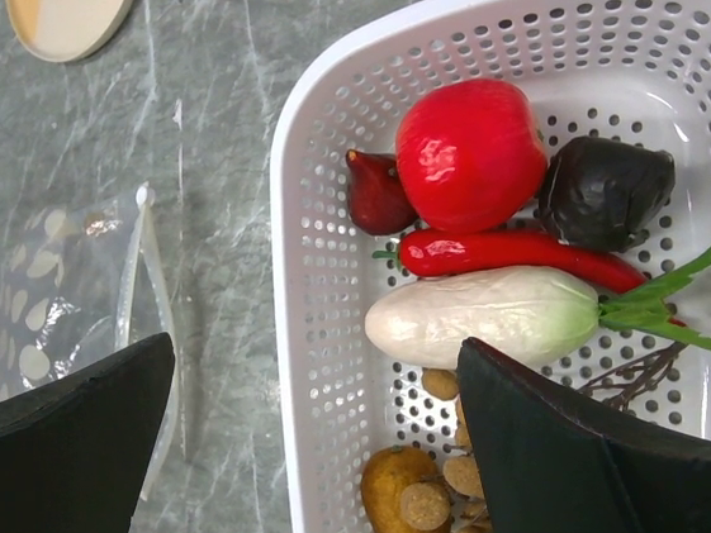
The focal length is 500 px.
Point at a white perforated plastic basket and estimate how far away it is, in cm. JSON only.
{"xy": [611, 61], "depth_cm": 26.5}
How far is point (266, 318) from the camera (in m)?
0.401
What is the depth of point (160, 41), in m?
0.443
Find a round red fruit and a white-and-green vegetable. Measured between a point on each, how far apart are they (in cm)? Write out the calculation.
Round red fruit: at (469, 152), depth ≈ 24.4 cm
White-and-green vegetable: at (538, 314), depth ≈ 25.0 cm
Offset across the image ≈ 8.8 cm
Depth offset = 25.0 - 24.4 = 0.6 cm
Distance = sqrt(offset across the image^2 + depth offset^2) = sqrt(8.8^2 + 0.6^2) = 8.8 cm
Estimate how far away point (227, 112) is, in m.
0.411
